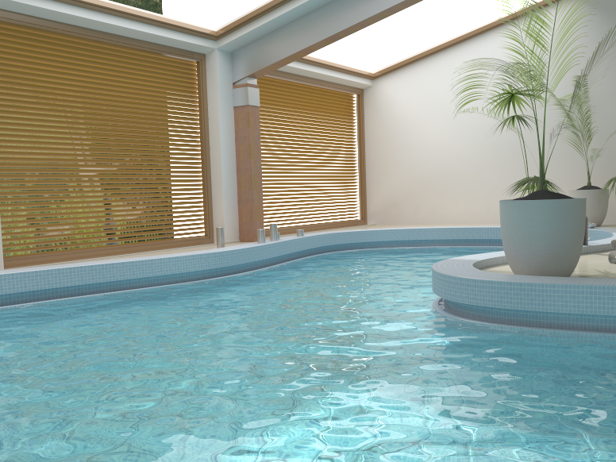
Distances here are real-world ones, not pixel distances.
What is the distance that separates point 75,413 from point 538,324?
129 inches

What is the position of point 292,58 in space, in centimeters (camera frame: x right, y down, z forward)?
(-24, -266, 1095)

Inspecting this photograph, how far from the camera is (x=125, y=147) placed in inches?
397

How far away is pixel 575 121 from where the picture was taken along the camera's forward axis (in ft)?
43.9

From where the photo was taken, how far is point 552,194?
558 cm

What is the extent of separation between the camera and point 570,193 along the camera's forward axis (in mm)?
12467

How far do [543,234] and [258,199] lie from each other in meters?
6.65

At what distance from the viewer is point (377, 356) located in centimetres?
432

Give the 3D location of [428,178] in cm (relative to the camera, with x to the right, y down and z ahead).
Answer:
(255, -112, 1503)

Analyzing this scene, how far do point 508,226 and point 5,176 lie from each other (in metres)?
6.00

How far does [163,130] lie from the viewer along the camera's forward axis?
10765 millimetres

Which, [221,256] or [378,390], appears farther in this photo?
[221,256]

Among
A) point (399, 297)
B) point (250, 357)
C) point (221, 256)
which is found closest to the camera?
point (250, 357)

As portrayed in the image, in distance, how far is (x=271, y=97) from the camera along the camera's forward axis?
13.2m

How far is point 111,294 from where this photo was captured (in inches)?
300

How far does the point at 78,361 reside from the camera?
4.44 m

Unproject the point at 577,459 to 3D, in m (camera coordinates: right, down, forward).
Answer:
(1.00, 0.85, 2.60)

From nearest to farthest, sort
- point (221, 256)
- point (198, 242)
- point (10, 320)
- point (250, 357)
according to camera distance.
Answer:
point (250, 357), point (10, 320), point (221, 256), point (198, 242)

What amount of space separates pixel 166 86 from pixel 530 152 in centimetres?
723

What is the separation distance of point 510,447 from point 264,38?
30.4ft

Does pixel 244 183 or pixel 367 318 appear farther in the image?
pixel 244 183

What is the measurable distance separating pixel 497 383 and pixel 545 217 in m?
2.13
